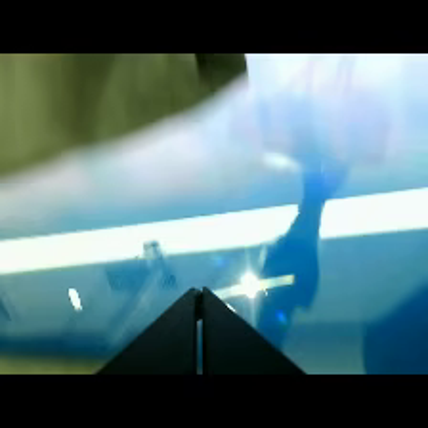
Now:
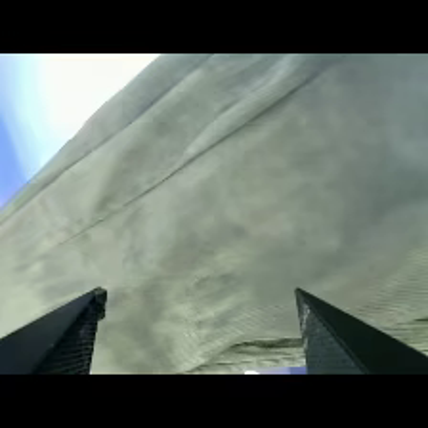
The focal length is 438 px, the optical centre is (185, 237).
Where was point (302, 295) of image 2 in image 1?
on the gripper
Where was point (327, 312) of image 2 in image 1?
on the gripper
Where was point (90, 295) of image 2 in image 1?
on the gripper
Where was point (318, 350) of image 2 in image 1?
on the gripper
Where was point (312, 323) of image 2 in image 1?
on the gripper
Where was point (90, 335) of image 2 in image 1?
on the gripper
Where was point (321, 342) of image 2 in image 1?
on the gripper
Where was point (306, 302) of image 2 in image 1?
on the gripper
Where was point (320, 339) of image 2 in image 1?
on the gripper
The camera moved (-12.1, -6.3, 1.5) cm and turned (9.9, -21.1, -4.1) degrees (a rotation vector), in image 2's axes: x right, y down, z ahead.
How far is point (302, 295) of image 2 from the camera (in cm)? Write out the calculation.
Match in image 1: it moves with the camera, so can't triangulate
Estimated depth ≈ 16.2 cm
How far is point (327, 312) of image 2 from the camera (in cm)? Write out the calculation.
Match in image 1: it moves with the camera, so can't triangulate
Estimated depth ≈ 14.2 cm
